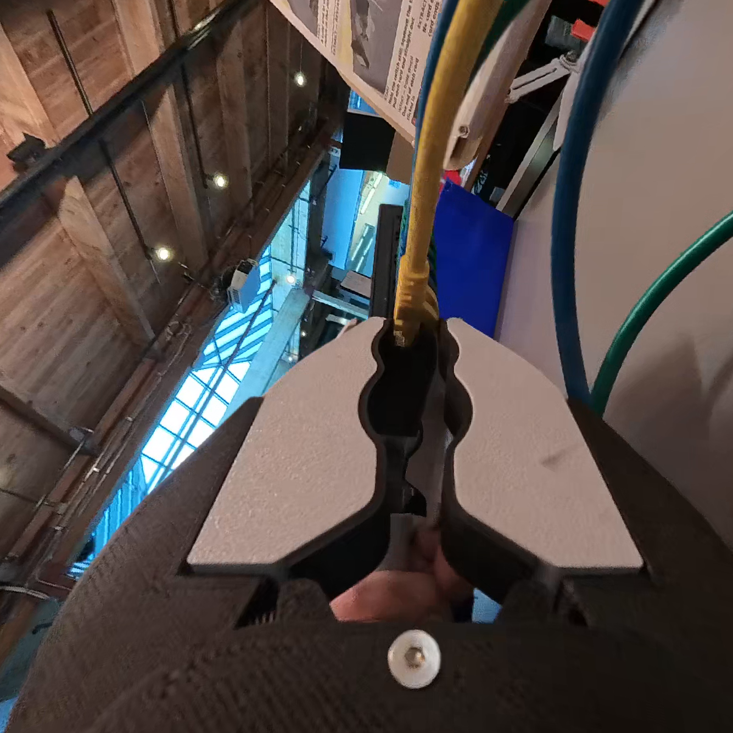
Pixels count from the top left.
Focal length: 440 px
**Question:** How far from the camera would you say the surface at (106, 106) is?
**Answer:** The estimated depth of the surface at (106, 106) from the camera is 315.7 cm.

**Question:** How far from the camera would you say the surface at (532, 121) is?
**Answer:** The estimated depth of the surface at (532, 121) from the camera is 171.5 cm.

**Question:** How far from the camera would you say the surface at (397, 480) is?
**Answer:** The estimated depth of the surface at (397, 480) from the camera is 21.1 cm.

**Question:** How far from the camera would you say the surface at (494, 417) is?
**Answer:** The estimated depth of the surface at (494, 417) from the camera is 8.7 cm.

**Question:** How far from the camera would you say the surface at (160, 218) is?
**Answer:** The estimated depth of the surface at (160, 218) from the camera is 502.4 cm.

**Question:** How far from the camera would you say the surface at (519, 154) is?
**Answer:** The estimated depth of the surface at (519, 154) from the camera is 182.6 cm.

